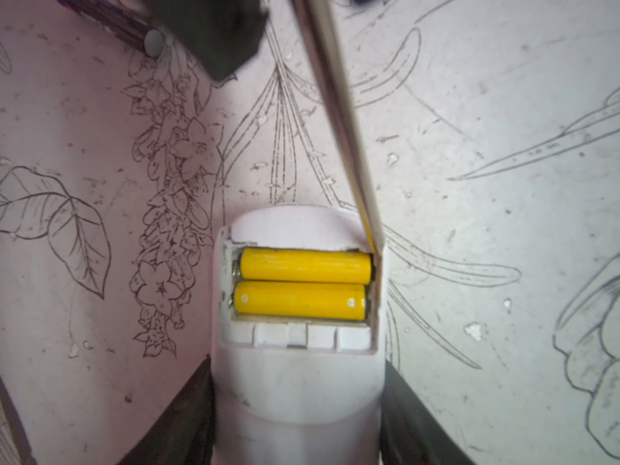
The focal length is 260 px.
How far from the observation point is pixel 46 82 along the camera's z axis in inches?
3.97

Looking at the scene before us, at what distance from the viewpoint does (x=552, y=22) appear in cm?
9.1

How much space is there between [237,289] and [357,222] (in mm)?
44

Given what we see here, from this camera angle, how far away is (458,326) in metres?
0.097

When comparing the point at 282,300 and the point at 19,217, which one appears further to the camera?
the point at 19,217

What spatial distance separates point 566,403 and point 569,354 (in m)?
0.016

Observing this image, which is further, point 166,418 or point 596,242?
point 596,242

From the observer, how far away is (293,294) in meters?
0.083

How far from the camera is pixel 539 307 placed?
0.314 feet

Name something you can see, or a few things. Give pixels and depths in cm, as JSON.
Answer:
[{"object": "remote", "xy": [296, 403], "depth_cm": 8.0}]

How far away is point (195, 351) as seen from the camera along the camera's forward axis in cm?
10.2

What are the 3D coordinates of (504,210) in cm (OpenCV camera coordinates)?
(6.7, -0.7, 9.5)

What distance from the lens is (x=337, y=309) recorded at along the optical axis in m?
0.081

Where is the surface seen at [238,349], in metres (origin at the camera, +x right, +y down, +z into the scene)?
(-0.022, 0.033, 0.080)

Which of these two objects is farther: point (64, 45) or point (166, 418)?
point (64, 45)

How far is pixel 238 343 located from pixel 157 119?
85 mm

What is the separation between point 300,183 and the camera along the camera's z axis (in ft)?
0.321

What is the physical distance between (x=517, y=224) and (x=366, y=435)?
3.25 inches
